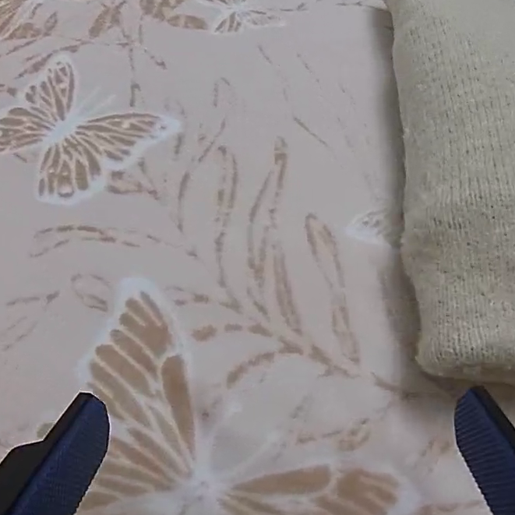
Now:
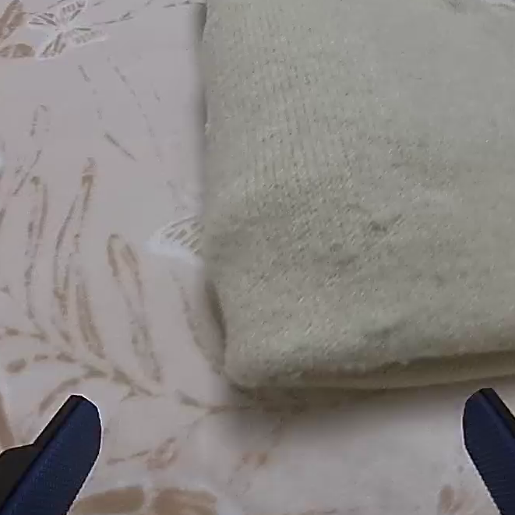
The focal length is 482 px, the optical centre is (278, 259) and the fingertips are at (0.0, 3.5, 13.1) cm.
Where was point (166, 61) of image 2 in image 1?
[348, 57]
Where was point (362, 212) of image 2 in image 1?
out of view
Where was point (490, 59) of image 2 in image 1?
out of view
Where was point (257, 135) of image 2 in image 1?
[461, 147]
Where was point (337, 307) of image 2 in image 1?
out of view
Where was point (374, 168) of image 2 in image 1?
out of view
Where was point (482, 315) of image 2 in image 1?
out of view
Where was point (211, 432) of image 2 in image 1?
[402, 416]
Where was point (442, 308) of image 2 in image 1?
out of view
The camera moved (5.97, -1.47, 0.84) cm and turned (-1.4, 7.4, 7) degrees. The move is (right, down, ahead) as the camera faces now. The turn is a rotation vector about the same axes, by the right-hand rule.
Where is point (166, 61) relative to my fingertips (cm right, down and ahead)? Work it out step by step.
In image 1: (348, 57)
Lens distortion: too large to triangulate
Estimated depth ≈ 27.3 cm
Right of the camera ≈ -6.9 cm
Down from the camera ≈ -12.2 cm
From the fingertips = (right, down, depth) - fingertips = (-6.9, -12.2, 27.3) - (0.0, 3.5, 13.1) = (-6.9, -15.7, 14.2) cm
Between the fingers? no
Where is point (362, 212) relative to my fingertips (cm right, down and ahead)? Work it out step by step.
In image 1: out of view, so can't triangulate
Estimated depth ≈ 16.7 cm
Right of the camera = (x - centre x) · depth / focal length = (362 - 278) · 16.7 / 482 = 2.9 cm
Down from the camera = (y - centre y) · depth / focal length = (212 - 259) · 16.7 / 482 = -1.6 cm
From the fingertips = (right, down, depth) - fingertips = (2.9, -1.6, 16.7) - (0.0, 3.5, 13.1) = (2.9, -5.1, 3.6) cm
Between the fingers? no
